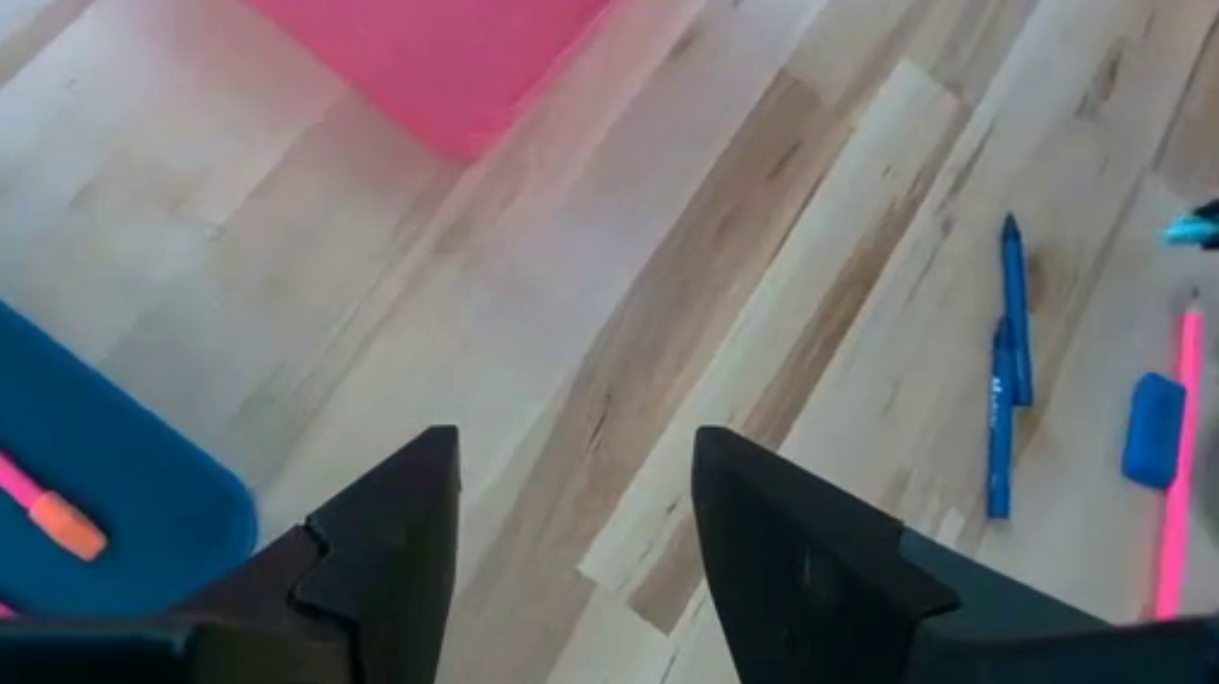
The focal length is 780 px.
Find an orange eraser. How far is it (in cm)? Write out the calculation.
Position in the image: (58, 517)
Endpoints: (39, 499), (97, 556)
Span in the image = √((97 - 39)² + (556 - 499)²) = 81 px
Physical span ≈ 2.6 cm
Depth = focal length × physical span / span in the image = 780 × 2.6 / 81 = 25.0 cm
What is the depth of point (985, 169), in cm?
36.3
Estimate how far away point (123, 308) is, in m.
0.270
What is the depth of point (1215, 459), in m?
0.365
